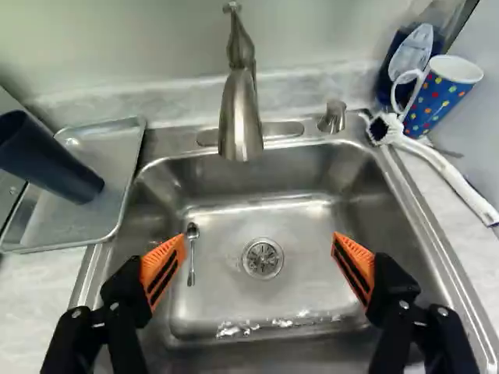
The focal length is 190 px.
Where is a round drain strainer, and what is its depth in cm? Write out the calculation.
Position in the image: (262, 259)
Opposite edges: (245, 250), (281, 267)
Apparent span = √((281 − 245)² + (267 − 250)²) = 40 px
Real span ≈ 11.0 cm
Depth = focal length × real span / apparent span = 190 × 11.0 / 40 = 52.2 cm
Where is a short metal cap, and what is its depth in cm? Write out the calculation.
Position in the image: (333, 117)
Opposite edges: (330, 133), (332, 100)
Apparent span = √((332 − 330)² + (133 − 100)²) = 33 px
Real span ≈ 7.3 cm
Depth = focal length × real span / apparent span = 190 × 7.3 / 33 = 42.0 cm
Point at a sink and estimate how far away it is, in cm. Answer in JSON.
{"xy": [417, 210], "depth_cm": 34.2}
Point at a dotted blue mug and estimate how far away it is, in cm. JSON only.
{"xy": [441, 97], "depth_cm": 32.6}
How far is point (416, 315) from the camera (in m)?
0.100
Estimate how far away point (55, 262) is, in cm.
32.5
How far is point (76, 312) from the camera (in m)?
0.100
